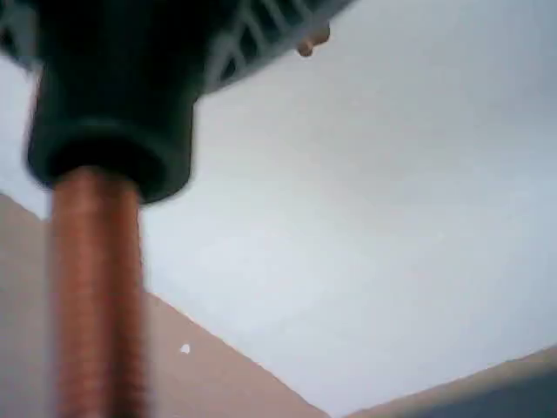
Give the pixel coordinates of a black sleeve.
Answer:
(112, 112)

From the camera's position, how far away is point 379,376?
10.43 inches
